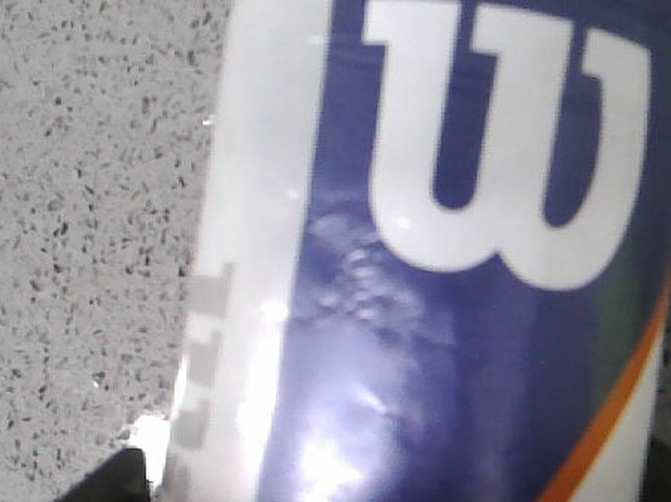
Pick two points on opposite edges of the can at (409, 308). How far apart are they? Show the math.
Real span ≈ 5.5 cm
Edge pixels: (195, 277), (661, 346)
Span in pixels = sqrt((661 - 195)^2 + (346 - 277)^2) = 471 px
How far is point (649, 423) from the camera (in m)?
0.088
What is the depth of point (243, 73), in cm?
8.2
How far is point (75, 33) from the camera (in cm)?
16.1
